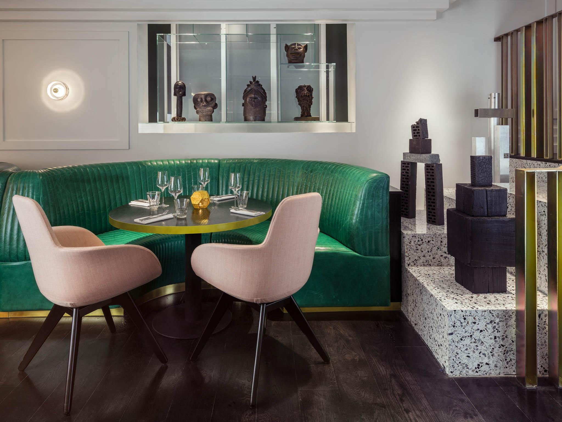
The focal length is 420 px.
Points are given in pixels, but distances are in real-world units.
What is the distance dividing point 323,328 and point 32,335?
1799mm

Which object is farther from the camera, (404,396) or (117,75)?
(117,75)

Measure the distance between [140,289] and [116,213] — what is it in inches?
29.5

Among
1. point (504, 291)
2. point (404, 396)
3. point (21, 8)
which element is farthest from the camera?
point (21, 8)

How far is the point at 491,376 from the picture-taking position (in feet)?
6.87

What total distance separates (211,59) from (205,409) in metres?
3.21

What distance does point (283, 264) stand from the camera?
6.28ft

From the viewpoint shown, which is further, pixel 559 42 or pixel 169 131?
pixel 169 131

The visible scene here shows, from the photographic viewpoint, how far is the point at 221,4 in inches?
147

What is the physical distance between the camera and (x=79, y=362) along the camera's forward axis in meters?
2.23

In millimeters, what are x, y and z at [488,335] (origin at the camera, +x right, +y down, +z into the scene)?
(1044, 626, 2096)

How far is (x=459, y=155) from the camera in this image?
409 centimetres

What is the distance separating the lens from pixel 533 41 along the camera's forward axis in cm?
342

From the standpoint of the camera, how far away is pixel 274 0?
374 cm

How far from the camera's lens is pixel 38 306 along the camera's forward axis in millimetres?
2773

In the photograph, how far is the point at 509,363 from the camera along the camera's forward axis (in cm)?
209

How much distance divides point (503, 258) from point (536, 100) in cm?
191

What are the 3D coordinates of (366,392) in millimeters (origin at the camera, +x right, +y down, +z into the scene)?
(403, 852, 1955)

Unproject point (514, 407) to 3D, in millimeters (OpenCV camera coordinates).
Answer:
(1025, 862, 1828)

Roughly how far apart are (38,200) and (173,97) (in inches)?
66.0

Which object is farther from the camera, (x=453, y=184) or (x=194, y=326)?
(x=453, y=184)

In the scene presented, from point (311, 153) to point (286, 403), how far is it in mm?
2592

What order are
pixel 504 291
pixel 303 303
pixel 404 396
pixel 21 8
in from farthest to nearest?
pixel 21 8, pixel 303 303, pixel 504 291, pixel 404 396
